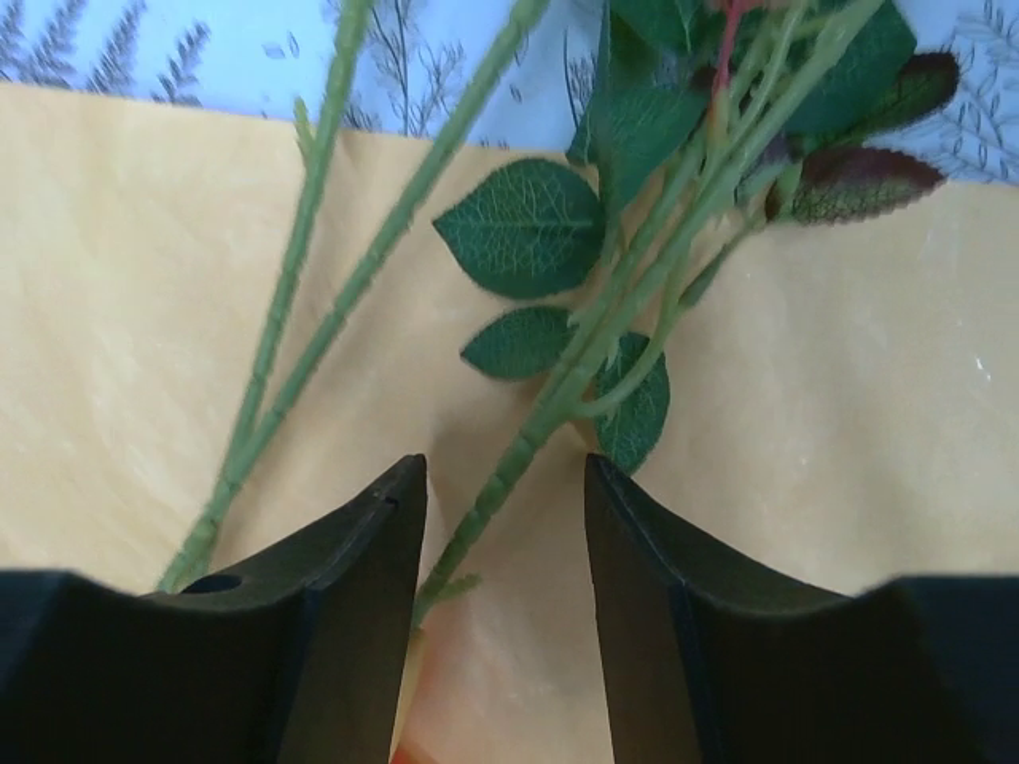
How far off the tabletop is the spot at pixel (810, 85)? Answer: It's 22 mm up.
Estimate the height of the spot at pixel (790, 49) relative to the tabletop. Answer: Its height is 19 mm.
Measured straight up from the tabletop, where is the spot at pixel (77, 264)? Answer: Its height is 0 mm.
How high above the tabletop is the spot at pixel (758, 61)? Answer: Its height is 21 mm.
